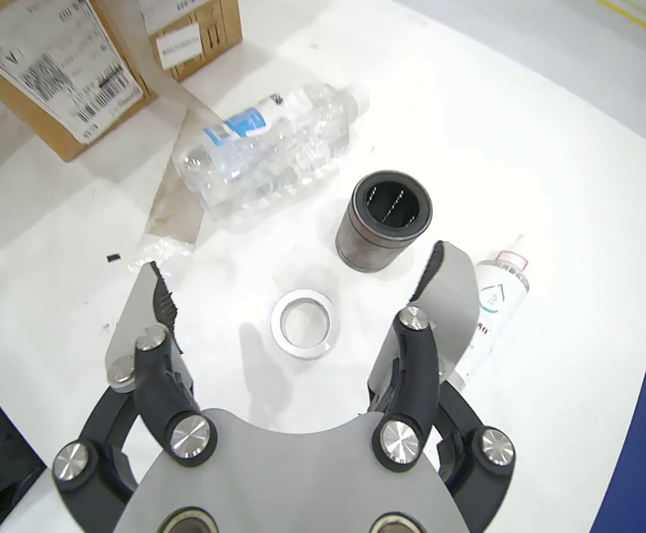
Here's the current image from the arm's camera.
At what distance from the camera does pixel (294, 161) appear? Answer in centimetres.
23.9
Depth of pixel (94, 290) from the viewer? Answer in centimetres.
21.9
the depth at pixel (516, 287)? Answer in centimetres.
21.0
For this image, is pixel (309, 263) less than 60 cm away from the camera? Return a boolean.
true
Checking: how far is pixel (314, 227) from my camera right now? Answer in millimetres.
251
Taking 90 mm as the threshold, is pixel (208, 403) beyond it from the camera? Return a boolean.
true
